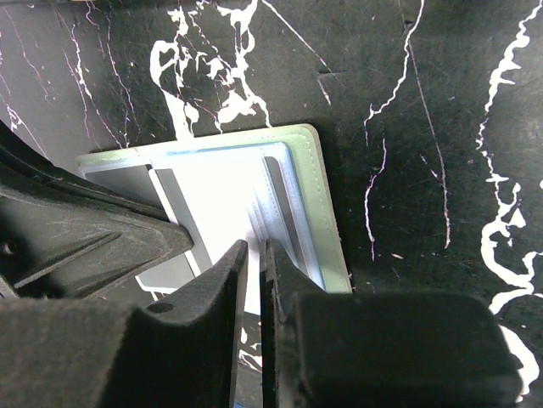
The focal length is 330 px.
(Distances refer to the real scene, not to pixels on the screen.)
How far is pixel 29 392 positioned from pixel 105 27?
0.161 metres

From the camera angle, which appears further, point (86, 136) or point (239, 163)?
point (86, 136)

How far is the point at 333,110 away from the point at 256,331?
0.497 feet

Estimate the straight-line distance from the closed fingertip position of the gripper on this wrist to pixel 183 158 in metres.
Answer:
0.051

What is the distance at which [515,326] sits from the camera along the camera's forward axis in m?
0.032

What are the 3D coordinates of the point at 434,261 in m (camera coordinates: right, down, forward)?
(0.063, 0.021, 0.129)

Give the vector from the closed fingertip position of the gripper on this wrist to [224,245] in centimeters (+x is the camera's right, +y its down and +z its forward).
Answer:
(-1.6, 0.2, 1.8)

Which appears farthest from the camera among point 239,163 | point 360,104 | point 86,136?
point 86,136

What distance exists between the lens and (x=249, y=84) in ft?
0.420

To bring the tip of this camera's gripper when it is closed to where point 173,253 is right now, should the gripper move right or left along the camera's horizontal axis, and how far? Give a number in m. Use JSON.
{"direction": "left", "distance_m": 0.044}

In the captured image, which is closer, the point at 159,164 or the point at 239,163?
the point at 239,163

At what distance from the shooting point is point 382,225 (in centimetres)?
13.2

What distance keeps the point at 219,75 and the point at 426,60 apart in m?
0.075

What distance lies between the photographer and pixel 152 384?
1.67 inches

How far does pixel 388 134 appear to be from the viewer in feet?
0.371

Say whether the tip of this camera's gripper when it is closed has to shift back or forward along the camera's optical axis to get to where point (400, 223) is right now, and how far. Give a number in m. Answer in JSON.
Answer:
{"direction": "back", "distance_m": 0.022}

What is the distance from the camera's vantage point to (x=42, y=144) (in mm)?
221

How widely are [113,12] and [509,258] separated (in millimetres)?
183

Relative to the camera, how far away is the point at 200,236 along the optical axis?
172 mm

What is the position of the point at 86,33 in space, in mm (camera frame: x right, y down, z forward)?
(-87, -81, 154)

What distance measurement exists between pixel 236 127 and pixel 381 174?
62mm

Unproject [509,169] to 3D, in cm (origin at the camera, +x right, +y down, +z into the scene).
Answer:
(7.3, -1.2, 10.1)

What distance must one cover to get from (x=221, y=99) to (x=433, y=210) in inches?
3.64

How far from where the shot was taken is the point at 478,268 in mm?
122

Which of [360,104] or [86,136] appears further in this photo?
[86,136]

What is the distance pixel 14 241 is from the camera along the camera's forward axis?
0.150 meters

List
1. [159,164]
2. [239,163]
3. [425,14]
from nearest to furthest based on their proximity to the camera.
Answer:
[425,14], [239,163], [159,164]
